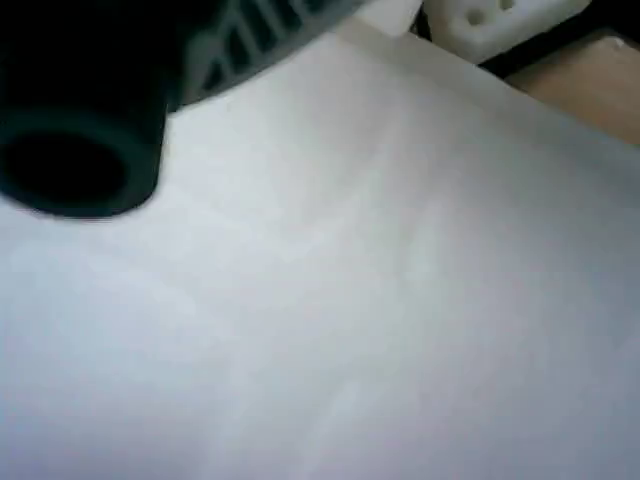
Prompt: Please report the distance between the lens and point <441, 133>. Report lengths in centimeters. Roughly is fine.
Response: 20 centimeters

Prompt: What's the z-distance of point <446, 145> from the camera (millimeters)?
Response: 201 millimeters

